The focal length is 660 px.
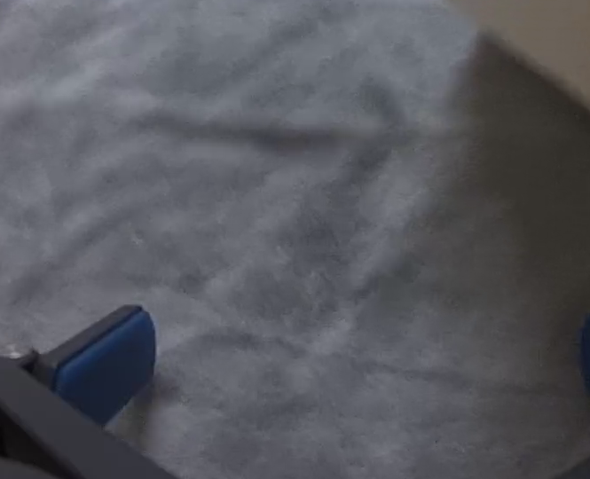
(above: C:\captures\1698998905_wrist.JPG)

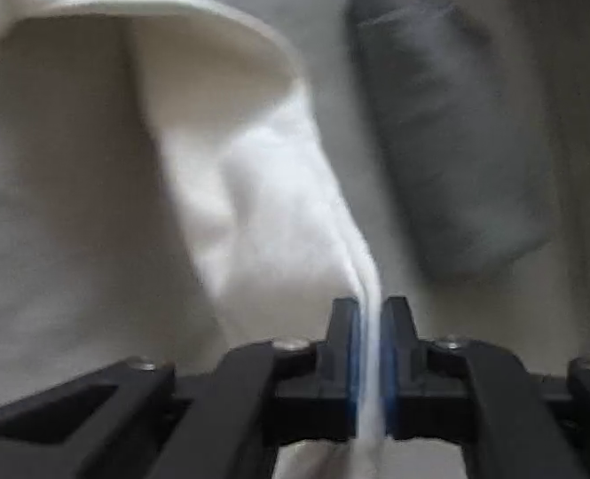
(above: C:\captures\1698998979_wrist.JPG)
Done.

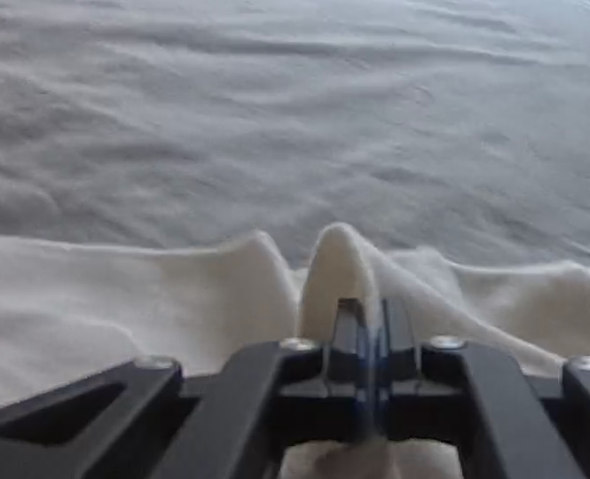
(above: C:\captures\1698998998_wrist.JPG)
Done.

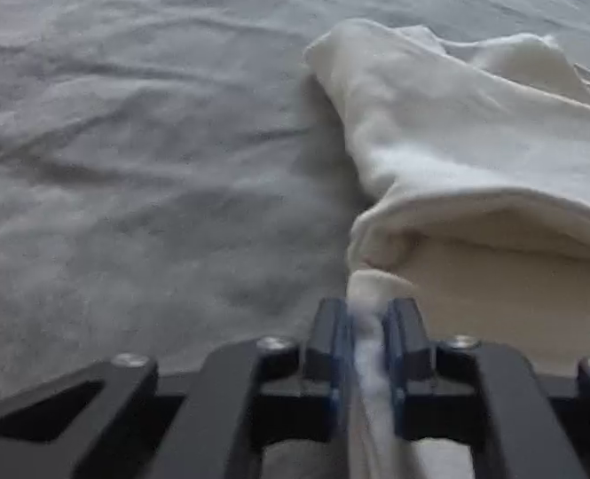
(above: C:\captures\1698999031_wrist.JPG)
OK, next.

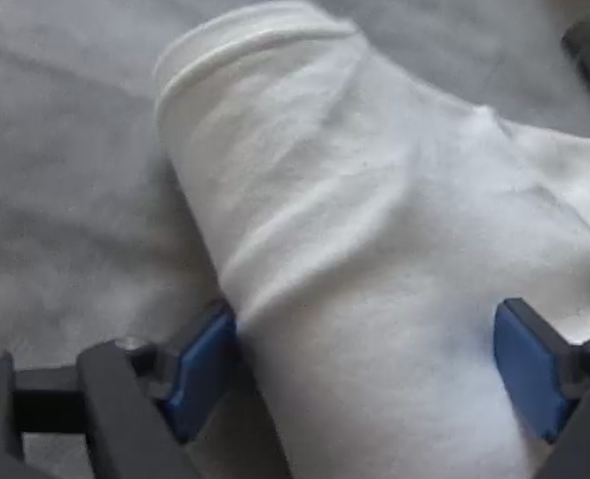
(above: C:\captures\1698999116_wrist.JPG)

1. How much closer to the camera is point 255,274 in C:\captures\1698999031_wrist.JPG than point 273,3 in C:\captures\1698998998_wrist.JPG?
261 mm
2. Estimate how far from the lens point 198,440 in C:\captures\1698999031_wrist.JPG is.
about 77 mm
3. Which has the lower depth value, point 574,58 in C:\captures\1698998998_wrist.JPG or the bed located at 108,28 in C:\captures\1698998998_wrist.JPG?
the bed located at 108,28 in C:\captures\1698998998_wrist.JPG
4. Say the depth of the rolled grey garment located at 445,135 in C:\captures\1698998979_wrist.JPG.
about 388 mm
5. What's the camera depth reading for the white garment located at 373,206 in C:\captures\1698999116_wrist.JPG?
about 149 mm
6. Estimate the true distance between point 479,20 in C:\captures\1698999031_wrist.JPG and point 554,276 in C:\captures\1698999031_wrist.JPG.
about 215 mm
